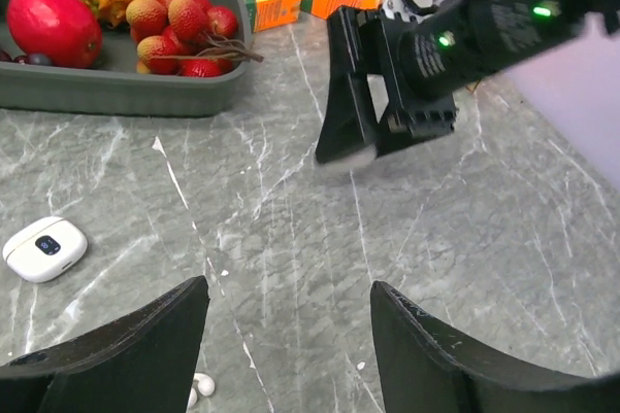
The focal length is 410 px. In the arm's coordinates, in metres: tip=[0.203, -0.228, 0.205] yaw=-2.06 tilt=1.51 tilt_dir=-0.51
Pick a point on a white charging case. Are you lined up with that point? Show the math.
White charging case: pixel (51, 245)
Spot straight below the gripper: (224, 408)
Gap right in the picture ≈ -0.148 m
Gap up in the picture ≈ 0.101 m
Picture right, in the arm's axes = (cos(yaw), sin(yaw)) = (cos(-2.06), sin(-2.06)) = (-0.470, -0.883)
Picture up, in the arm's axes = (-sin(yaw), cos(yaw)) = (0.883, -0.470)
Move = gap right · picture right + gap up · picture up = -0.148 · (-0.470, -0.883) + 0.101 · (0.883, -0.470) = (0.159, 0.083) m
New position = tip + move = (0.203, -0.228) + (0.159, 0.083) = (0.362, -0.145) m
Length of the move = √(0.159² + 0.083²) = 0.179 m
Lined up (within 0.02 m)? 0.179 ≥ 0.02, so no
